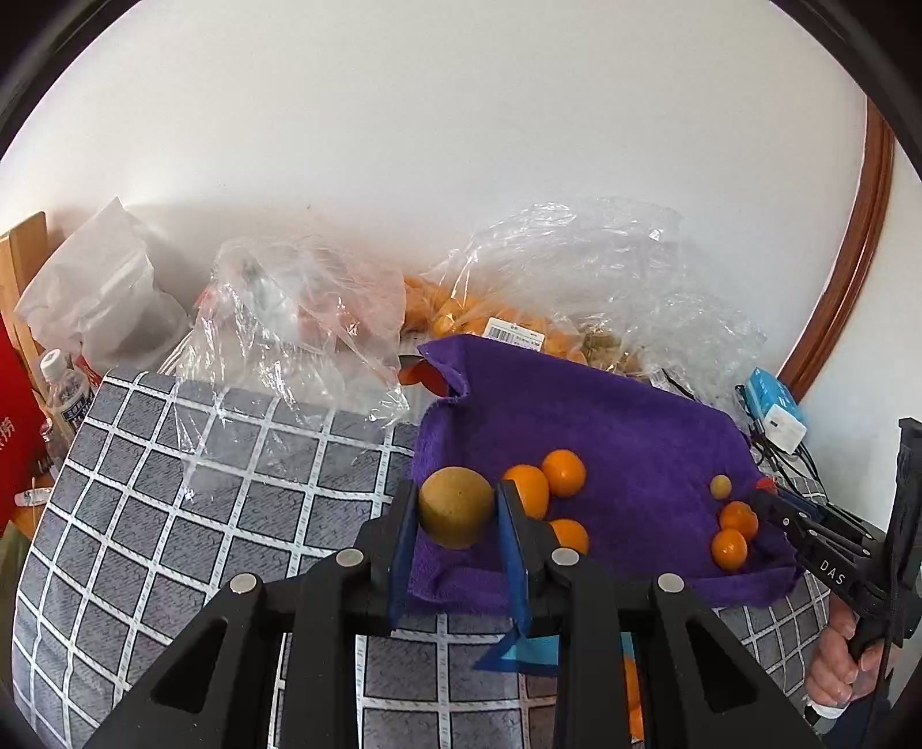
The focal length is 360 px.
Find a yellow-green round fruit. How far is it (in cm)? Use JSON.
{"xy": [456, 507], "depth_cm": 10.5}
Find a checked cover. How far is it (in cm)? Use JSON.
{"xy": [173, 490], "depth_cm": 16.5}
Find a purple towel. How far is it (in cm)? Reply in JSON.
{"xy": [605, 415], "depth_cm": 31.2}
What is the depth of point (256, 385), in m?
0.225
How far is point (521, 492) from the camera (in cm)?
19.9
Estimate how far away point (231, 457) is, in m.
0.194
